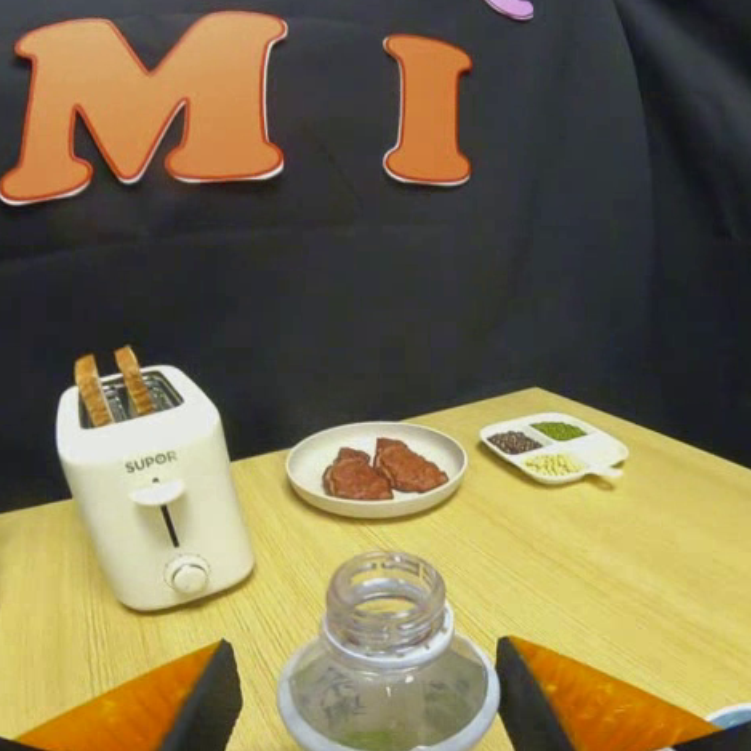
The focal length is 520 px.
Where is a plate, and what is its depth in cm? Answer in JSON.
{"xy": [436, 445], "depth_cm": 58.4}
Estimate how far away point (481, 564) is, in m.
0.397
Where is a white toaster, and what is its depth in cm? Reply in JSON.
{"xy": [143, 461], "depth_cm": 27.7}
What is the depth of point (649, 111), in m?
0.777
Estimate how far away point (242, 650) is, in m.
0.300
